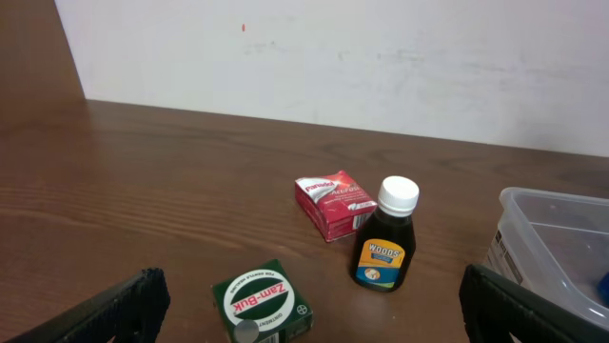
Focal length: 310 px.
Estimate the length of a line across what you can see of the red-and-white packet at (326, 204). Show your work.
Real span ≈ 7.2 cm
Endpoints: (309, 218), (356, 183)
Apparent span = sqrt((356 - 309)^2 + (218 - 183)^2) = 59 px
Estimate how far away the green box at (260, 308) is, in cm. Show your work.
Real span ≈ 6.0 cm
Endpoints: (225, 324), (298, 292)
Apparent span = sqrt((298 - 225)^2 + (324 - 292)^2) = 80 px
Distance = focal length * real span / apparent span = 310 * 6.0 / 80 = 23.2 cm
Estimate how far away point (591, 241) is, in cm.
28.9
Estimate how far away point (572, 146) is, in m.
0.573
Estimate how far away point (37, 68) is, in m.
0.546
